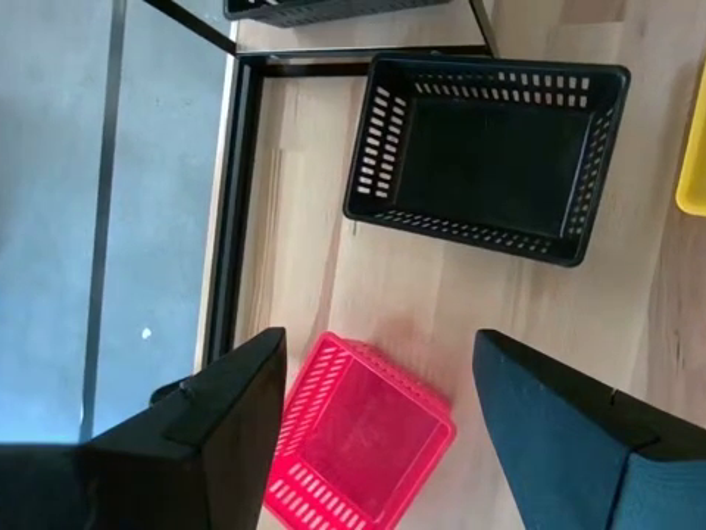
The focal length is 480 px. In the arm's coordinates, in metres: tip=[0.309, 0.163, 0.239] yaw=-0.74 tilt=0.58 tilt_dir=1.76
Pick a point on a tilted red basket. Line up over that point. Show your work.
Tilted red basket: pixel (358, 440)
Spot straight below the gripper: (530, 293)
Offset right in the image ≈ -0.137 m
Offset up in the image ≈ -0.128 m
Image right, in the arm's axes = (cos(yaw), sin(yaw)) = (cos(-0.74), sin(-0.74)) = (0.738, -0.674)
Image up, in the arm's axes = (-sin(yaw), cos(yaw)) = (0.674, 0.738)
Move = offset right × image right + offset up × image up = -0.137 × (0.738, -0.674) + (-0.128) × (0.674, 0.738) = (-0.187, -0.002) m
New position = tip + move = (0.309, 0.163) + (-0.187, -0.002) = (0.122, 0.161) m
Length of the move = √((-0.187)² + (-0.002)²) = 0.187 m
Lined up already (within 0.02 m)? 0.187 ≥ 0.02, so no
